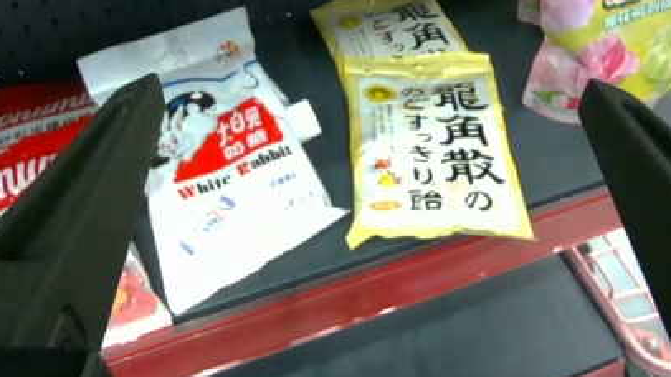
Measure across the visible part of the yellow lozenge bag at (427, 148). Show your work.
Real span ~ 12.3 cm
Edges: (351, 152), (508, 144)
Apparent span = sqrt((508 - 351)**2 + (152 - 144)**2) = 157 px
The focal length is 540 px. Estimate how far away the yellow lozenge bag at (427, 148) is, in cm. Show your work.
Depth = focal length * real span / apparent span = 540 * 12.3 / 157 = 42.3 cm
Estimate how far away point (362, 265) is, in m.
0.380
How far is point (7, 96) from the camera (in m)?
0.485
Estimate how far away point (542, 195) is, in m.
0.423
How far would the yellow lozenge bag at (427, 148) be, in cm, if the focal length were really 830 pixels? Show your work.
Depth = focal length * real span / apparent span = 830 * 12.3 / 157 = 65.0 cm
